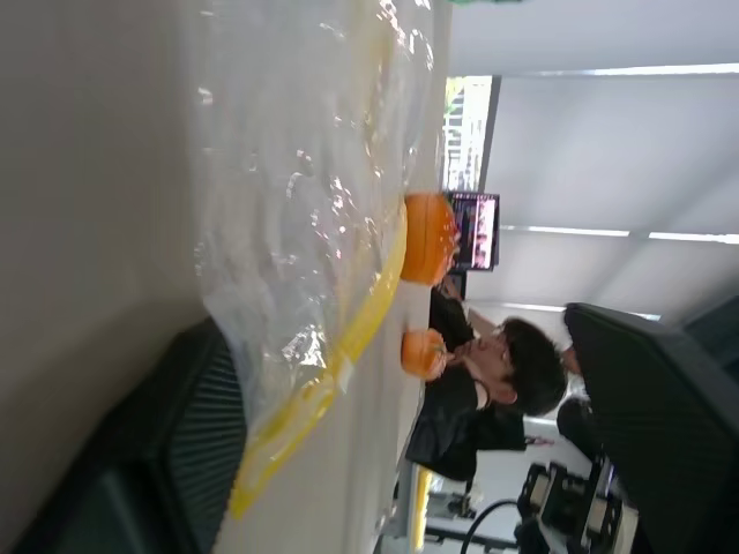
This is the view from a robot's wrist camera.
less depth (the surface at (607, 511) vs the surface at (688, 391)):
The surface at (688, 391).
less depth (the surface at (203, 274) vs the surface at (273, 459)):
The surface at (203, 274).
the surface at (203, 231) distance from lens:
0.079 metres.
